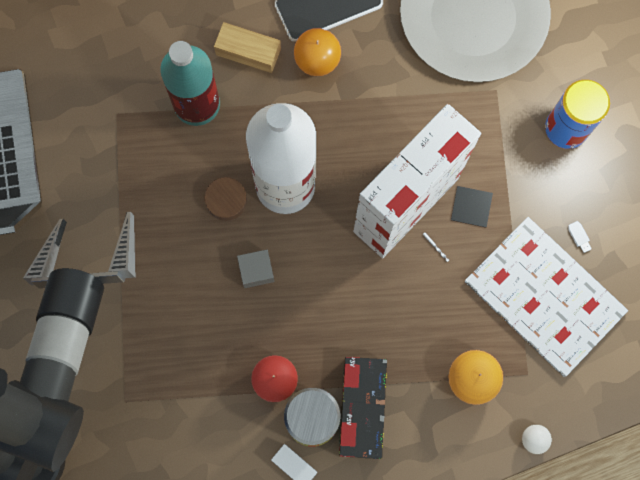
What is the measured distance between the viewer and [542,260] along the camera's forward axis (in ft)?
5.042

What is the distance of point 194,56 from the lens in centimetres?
142.4

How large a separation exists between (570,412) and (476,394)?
6.14 inches

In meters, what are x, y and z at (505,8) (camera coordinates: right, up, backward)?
(0.284, 0.354, -1.628)

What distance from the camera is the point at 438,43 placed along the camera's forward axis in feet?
5.291

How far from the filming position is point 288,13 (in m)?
1.619

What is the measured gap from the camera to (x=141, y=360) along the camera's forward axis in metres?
1.512

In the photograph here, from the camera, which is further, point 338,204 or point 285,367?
point 338,204

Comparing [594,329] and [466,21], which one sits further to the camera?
[466,21]

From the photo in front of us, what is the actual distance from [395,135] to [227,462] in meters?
0.535

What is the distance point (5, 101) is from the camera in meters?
1.582

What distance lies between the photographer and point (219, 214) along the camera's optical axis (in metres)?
1.536

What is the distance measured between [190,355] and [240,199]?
235 mm

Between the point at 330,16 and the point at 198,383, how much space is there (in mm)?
585

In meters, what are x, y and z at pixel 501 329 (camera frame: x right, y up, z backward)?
(0.260, -0.128, -1.526)

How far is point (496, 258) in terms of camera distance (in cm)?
153.7
